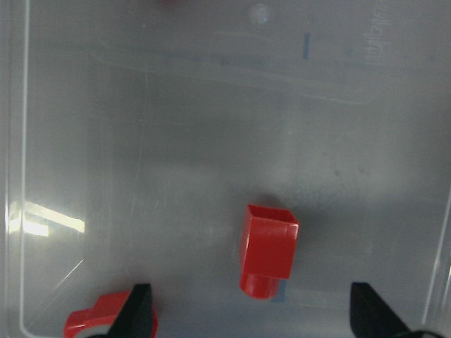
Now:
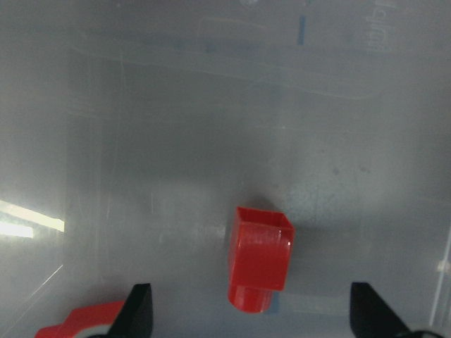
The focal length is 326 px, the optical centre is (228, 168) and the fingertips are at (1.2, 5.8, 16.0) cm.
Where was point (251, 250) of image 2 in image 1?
[260, 241]
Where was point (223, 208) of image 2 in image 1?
[234, 206]
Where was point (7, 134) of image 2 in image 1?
[34, 139]
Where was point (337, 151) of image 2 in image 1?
[338, 154]
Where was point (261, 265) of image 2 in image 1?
[269, 255]
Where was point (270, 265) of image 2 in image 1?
[278, 256]
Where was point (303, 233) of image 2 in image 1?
[306, 229]
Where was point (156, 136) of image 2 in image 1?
[174, 140]
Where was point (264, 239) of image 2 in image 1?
[272, 232]
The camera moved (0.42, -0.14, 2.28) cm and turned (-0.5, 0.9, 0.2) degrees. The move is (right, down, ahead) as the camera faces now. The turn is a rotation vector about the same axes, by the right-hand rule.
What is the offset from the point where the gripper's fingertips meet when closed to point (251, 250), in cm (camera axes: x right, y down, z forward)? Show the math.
In image 1: (260, 241)
Lens distortion: small
Corrected for the turn = (260, 241) rotated by (0.5, -0.9, -0.2) degrees = (255, 238)
Shift in y = 238 − 250 = -12 px
Pixels from centre = 238 − 168 = 70 px
Depth = (focal length × move down − pixels from centre × move ahead) ÷ shift = (326 × (-0.14) − 70 × 2.28) ÷ (-12) = (-45.64 − 159.6) ÷ (-12) = -205.24 ÷ (-12) = 17.1 cm
Right of the camera = (x − centre x) × depth ÷ focal length = (251 − 228) × 17.1 ÷ 326 = 1.2 cm
Down from the camera = (y − centre y) × depth ÷ focal length = (250 − 168) × 17.1 ÷ 326 = 4.3 cm
Offset = (right, down, depth) − fingertips = (1.2, 4.3, 17.1) − (1.2, 5.8, 16.0) = (0.0, -1.5, 1.1) cm
Would the fingertips close on that exact spot? maybe
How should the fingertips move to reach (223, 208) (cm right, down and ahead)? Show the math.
In image 1: (234, 206)
Lens distortion: small
Corrected for the turn = (234, 206) rotated by (0.5, -0.9, -0.2) degrees = (229, 203)
Shift in x = 229 − 223 = 6 px, too small to triangulate
Depth ≈ 21.3 cm
Right of the camera = (x − centre x) × depth ÷ focal length = (223 − 228) × 21.3 ÷ 326 = -0.3 cm
Down from the camera = (y − centre y) × depth ÷ focal length = (208 − 168) × 21.3 ÷ 326 = 2.6 cm
Offset = (right, down, depth) − fingertips = (-0.3, 2.6, 21.3) − (1.2, 5.8, 16.0) = (-1.5, -3.2, 5.3) cm
Would the fingertips close on that exact spot? no
